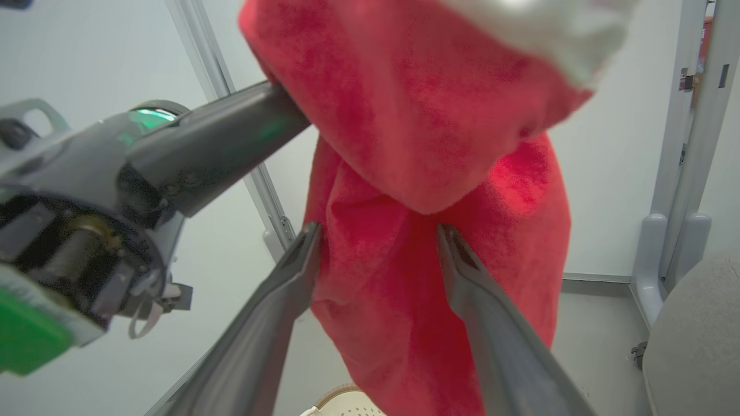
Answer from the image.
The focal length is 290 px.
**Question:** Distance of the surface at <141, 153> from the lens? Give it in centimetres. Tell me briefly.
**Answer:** The distance between the lens and the surface at <141, 153> is 8.6 cm.

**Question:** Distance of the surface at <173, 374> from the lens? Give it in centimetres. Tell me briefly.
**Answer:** The distance between the lens and the surface at <173, 374> is 62.1 cm.

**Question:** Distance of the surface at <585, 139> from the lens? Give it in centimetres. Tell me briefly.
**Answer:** The distance between the lens and the surface at <585, 139> is 51.9 cm.

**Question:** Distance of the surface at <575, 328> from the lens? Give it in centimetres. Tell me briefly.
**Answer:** The distance between the lens and the surface at <575, 328> is 60.4 cm.

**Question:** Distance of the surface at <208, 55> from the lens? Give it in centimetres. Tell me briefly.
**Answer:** The distance between the lens and the surface at <208, 55> is 71.1 cm.

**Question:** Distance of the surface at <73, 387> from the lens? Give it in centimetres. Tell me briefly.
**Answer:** The distance between the lens and the surface at <73, 387> is 47.6 cm.

